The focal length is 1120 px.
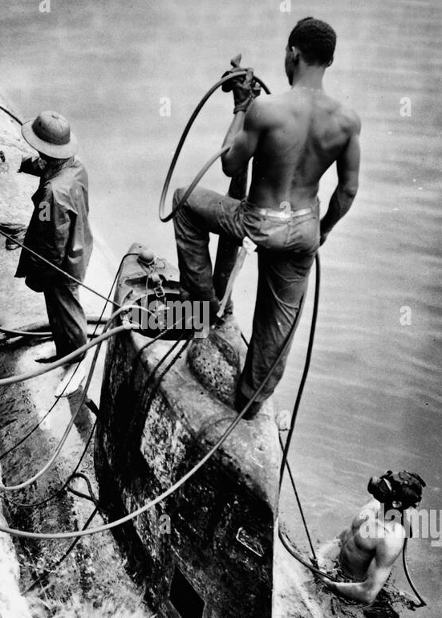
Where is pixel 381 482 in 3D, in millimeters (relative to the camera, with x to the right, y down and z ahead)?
(1048, 1136, 7341)

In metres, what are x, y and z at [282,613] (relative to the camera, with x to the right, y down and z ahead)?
(0.39, 1.91, 6.99)

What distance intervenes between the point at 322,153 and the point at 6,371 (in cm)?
331

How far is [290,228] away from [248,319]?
6373 mm

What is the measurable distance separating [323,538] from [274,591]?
6.54 feet

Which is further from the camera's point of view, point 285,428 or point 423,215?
point 423,215

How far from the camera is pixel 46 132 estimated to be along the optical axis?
268 inches

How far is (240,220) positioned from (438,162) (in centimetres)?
909

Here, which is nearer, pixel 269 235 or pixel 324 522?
pixel 269 235

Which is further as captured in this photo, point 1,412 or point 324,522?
point 324,522

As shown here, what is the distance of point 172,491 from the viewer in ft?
18.7

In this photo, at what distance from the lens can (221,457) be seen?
5.95 m

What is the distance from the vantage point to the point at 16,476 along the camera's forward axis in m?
7.52

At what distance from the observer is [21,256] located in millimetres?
7308

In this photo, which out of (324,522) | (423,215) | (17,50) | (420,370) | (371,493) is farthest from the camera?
(17,50)

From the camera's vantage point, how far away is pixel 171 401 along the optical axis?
6.30 meters

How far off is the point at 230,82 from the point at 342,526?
15.8 feet

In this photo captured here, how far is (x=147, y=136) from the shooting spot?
15.3 m

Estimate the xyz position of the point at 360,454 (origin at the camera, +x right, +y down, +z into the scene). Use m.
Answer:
(1.26, 1.32, 10.17)

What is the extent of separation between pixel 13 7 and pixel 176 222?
13.3m

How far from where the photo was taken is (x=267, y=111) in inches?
211

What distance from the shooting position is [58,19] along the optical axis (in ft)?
58.2

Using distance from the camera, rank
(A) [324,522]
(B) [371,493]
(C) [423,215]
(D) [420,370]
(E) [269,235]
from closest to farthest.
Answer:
1. (E) [269,235]
2. (B) [371,493]
3. (A) [324,522]
4. (D) [420,370]
5. (C) [423,215]
